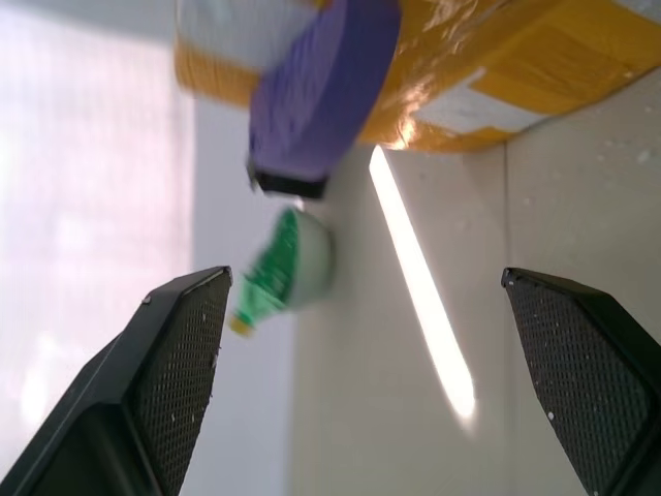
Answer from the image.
[request] Please report the distance between the lens and the spot at pixel (x=591, y=367).
[reply] 7.1 cm
[request] Please determine how far apart the spot at pixel (x=591, y=367) and the spot at pixel (x=411, y=221) are.
[reply] 27.8 cm
[request] The spot at pixel (x=166, y=172) is less than 130 cm from camera, true? True or false?
[reply] True
[request] Ranking the spot at pixel (x=165, y=291) and the spot at pixel (x=411, y=221) by distance from the camera, which comes out farther?
[reply] The spot at pixel (x=411, y=221)
